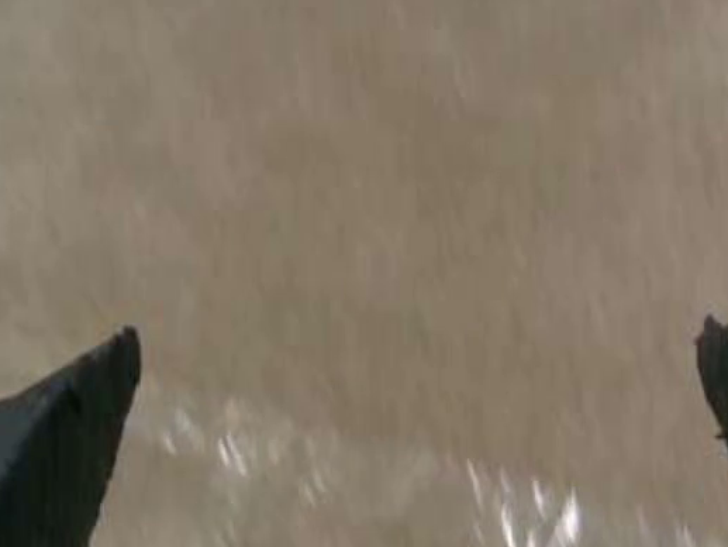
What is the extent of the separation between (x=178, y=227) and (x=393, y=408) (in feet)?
0.898

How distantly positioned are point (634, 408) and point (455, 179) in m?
0.222

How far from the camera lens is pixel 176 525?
20.68 inches

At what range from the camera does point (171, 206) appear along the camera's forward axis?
689 mm

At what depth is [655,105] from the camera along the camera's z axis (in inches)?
23.95

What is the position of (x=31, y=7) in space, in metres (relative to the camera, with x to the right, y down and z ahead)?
(-0.435, -0.259, 0.924)

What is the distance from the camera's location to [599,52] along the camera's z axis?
0.651 meters

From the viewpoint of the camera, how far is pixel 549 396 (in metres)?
0.504

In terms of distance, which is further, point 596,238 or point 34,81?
point 34,81

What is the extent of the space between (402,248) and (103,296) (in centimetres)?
28.8

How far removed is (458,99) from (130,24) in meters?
0.426

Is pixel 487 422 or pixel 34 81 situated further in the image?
pixel 34 81

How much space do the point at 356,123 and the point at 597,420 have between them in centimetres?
32.3

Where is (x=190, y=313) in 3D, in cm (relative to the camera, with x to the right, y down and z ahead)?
(-15.6, 2.8, 62.0)

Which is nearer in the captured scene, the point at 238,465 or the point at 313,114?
the point at 238,465

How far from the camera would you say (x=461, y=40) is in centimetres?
70.2

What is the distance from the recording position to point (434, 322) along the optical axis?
1.829 ft

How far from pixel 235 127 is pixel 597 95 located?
13.96 inches

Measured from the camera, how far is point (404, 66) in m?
0.704

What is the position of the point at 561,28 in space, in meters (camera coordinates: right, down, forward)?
(0.191, -0.176, 0.678)

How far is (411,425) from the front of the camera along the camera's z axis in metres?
0.519
